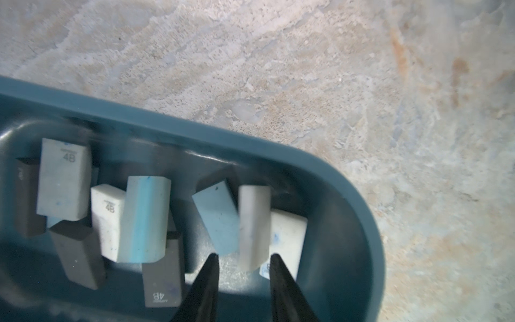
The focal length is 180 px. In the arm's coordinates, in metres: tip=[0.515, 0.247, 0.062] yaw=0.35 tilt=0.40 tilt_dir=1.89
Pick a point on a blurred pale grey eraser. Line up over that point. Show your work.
Blurred pale grey eraser: at (253, 223)
Where the gripper would land: (246, 255)
Error right in the picture: about 0.004 m
Error up in the picture: about 0.016 m
Picture right, in the arm's axes = (cos(yaw), sin(yaw)) = (cos(0.35), sin(0.35)) = (0.939, 0.343)
Picture up, in the arm's axes = (-sin(yaw), cos(yaw)) = (-0.343, 0.939)
Move = error right * picture right + error up * picture up = 0.004 * (0.939, 0.343) + 0.016 * (-0.343, 0.939) = (-0.002, 0.016) m
Goal = tip + move = (0.515, 0.247) + (-0.002, 0.016) = (0.513, 0.263) m
Length of the move = sqrt((-0.002)^2 + 0.016^2) = 0.016 m
Already lined up (within 0.02 m)? 0.016 < 0.02, so yes
